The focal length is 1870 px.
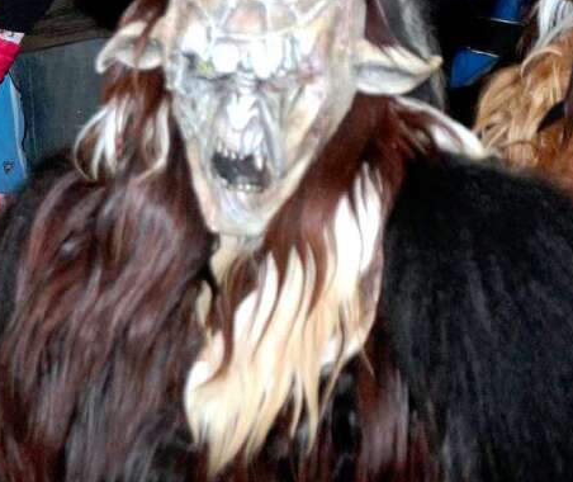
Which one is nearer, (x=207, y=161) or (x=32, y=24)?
(x=207, y=161)

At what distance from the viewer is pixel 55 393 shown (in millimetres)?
2715

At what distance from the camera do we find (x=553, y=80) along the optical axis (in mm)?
3797

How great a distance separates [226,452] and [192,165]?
40cm

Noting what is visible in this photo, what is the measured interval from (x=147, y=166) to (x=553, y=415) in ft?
2.23

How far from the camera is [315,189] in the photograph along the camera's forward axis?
264cm

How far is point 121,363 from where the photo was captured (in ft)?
8.81

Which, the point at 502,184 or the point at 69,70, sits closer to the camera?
the point at 502,184

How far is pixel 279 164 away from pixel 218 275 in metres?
0.20

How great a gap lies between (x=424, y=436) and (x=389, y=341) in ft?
0.47

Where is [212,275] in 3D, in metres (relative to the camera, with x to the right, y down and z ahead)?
(-0.11, 0.05, 2.68)

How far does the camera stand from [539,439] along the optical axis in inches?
104

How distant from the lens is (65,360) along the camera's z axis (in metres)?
2.70

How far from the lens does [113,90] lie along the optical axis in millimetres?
2804

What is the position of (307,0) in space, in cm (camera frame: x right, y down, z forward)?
(3, -34, 263)

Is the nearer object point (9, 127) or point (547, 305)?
point (547, 305)

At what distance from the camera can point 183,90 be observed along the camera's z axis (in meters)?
2.64

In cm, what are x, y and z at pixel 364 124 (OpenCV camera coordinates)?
(11, -17, 270)

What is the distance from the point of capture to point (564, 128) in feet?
12.1

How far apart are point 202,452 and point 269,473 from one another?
0.10m

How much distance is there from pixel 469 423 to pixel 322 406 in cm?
21
